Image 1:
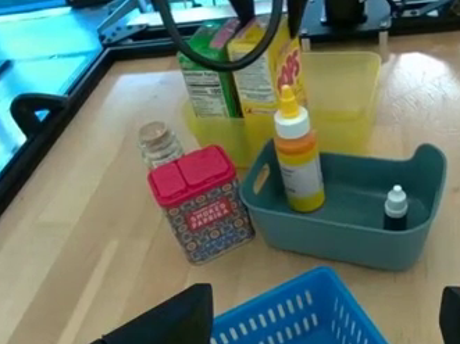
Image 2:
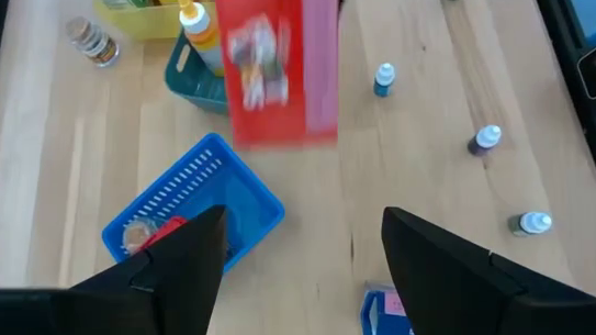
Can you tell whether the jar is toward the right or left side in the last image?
left
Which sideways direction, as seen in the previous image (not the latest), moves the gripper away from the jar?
right
